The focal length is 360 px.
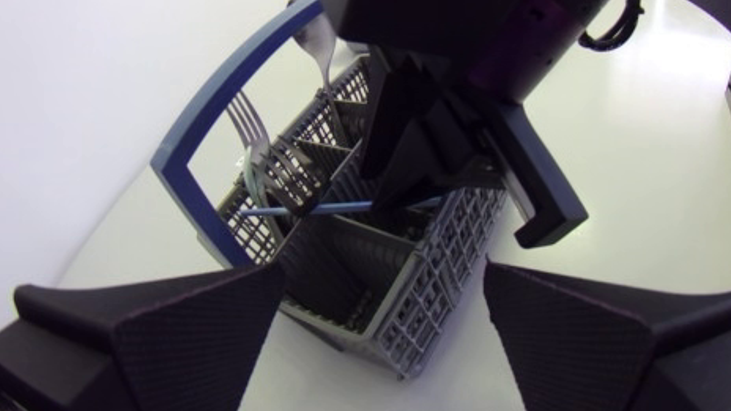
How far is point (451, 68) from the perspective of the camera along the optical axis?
117 mm

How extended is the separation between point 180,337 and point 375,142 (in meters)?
0.164

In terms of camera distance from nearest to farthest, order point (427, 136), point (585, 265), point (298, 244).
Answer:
point (427, 136) → point (298, 244) → point (585, 265)

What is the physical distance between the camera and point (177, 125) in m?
0.134

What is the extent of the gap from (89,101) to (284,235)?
21.67 inches

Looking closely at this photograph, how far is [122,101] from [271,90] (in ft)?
0.979

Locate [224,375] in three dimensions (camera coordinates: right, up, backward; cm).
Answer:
(-3.1, -3.8, -6.9)

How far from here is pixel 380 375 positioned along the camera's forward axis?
24.9cm

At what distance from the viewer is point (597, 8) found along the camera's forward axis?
9.3 cm

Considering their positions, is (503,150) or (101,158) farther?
(101,158)

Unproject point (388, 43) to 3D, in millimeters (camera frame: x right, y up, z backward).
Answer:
(7, 49, -100)

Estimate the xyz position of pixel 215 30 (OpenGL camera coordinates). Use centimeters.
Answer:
(-32.7, 36.5, -64.8)

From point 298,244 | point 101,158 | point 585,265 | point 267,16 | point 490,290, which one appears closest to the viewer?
point 490,290

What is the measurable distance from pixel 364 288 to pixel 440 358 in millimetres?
80

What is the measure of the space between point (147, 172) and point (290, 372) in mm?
503

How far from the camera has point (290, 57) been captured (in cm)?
66.6

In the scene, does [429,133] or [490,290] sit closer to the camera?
[490,290]

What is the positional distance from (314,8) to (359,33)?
0.082m

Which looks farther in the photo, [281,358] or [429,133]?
[281,358]

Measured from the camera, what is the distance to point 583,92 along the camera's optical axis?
35.4cm

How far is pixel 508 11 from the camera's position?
0.315ft

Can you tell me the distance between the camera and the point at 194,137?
0.438 feet

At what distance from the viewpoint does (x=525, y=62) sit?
11.1 cm
